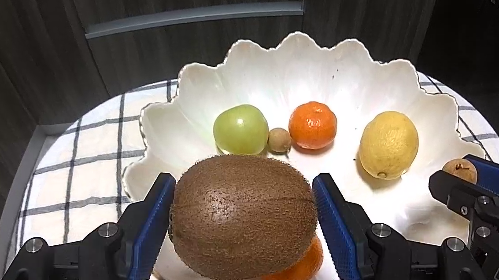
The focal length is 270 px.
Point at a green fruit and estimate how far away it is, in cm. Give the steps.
Location: (241, 129)
Opposite edges: (213, 129), (268, 129)
Apparent size = 268 - 213 = 55 px
True size ~ 4.7 cm
Distance = focal length * true size / apparent size = 270 * 4.7 / 55 = 23.1 cm
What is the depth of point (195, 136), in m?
0.24
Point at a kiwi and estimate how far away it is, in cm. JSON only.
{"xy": [243, 213], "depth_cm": 8.7}
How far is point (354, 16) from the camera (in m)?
0.67
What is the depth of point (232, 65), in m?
0.27
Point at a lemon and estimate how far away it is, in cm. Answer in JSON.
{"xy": [390, 138], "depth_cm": 19.6}
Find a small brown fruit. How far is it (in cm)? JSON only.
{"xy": [461, 167], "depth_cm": 12.2}
